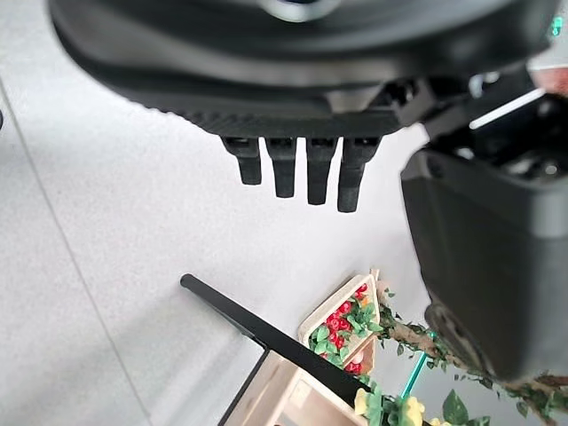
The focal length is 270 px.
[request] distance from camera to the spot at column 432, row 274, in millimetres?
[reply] About 77 millimetres.
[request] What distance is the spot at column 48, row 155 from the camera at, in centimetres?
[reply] It's roughly 42.5 centimetres from the lens.
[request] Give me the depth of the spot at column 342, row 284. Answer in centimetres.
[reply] Roughly 128.6 centimetres.
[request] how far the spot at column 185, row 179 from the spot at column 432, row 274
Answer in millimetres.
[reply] That's roughly 618 millimetres.
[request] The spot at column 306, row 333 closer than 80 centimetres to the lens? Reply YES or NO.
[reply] NO.
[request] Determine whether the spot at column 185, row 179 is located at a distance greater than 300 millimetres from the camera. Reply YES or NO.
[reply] YES.
